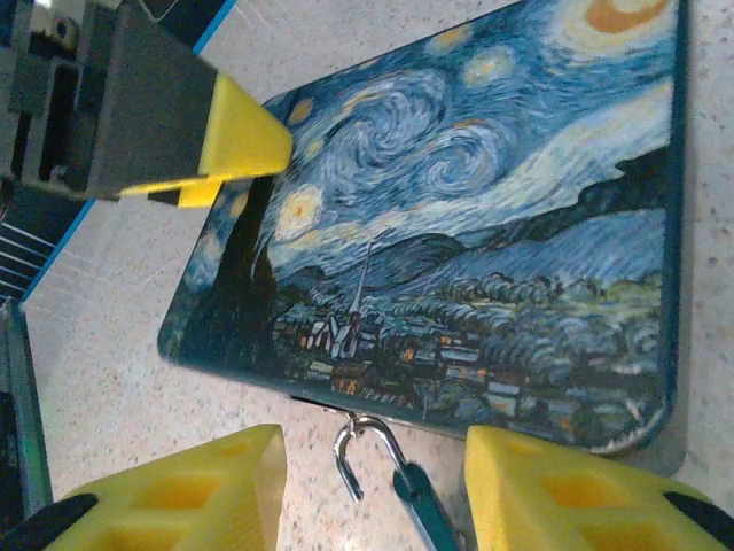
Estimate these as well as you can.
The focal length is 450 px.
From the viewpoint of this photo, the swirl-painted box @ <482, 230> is 11.0 cm away.
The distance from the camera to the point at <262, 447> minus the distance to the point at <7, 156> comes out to -6.8 cm.
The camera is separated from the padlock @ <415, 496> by 14.0 cm.
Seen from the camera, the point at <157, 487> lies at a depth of 7.0 cm.
